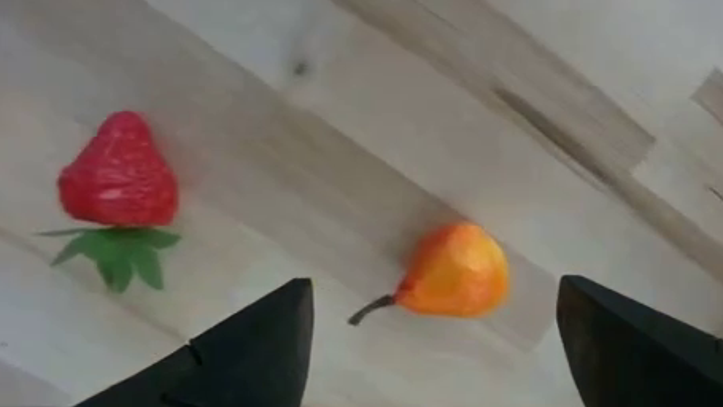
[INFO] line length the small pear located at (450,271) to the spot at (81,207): 104 millimetres
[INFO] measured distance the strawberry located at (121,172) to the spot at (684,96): 174 millimetres
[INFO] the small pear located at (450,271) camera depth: 151 millimetres
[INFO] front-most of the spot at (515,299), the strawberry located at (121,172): The strawberry located at (121,172)
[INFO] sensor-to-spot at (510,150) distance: 168 millimetres
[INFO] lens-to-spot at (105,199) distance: 146 millimetres
